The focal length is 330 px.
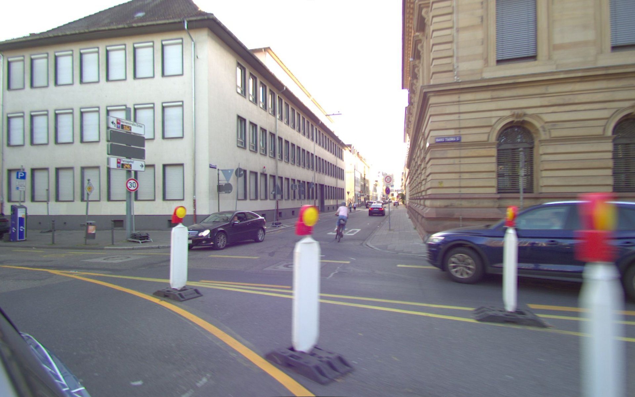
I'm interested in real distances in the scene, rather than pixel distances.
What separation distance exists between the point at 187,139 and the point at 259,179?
7.39 metres

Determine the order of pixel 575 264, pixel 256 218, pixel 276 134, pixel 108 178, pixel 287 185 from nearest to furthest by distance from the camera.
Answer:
pixel 575 264
pixel 256 218
pixel 108 178
pixel 276 134
pixel 287 185

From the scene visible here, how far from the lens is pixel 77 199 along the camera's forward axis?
19951 mm

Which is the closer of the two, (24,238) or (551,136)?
(551,136)

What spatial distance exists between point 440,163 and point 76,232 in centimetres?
2011

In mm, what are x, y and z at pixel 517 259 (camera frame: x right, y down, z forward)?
(3768, 1108, 6057)

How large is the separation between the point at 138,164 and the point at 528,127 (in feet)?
53.5

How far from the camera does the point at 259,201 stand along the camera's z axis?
25.0 m

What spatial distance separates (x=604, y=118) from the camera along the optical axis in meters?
10.9

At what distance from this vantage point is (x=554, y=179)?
1125 cm

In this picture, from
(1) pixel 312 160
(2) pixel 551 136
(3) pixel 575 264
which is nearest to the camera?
(3) pixel 575 264

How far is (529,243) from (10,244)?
1923 centimetres

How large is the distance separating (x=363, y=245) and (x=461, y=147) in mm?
5038

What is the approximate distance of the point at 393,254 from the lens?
33.5 feet

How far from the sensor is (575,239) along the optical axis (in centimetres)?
561

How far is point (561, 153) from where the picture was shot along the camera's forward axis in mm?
11260

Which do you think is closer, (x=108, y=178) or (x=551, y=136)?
(x=551, y=136)

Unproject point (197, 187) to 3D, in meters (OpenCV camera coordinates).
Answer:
(-6.47, -0.56, 18.52)

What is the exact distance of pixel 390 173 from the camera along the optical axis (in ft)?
62.4

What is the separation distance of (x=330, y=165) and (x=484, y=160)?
3944 cm

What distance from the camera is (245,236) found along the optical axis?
1352cm

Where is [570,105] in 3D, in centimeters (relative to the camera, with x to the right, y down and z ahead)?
(873, -302, 1117)

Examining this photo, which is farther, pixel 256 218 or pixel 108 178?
pixel 108 178
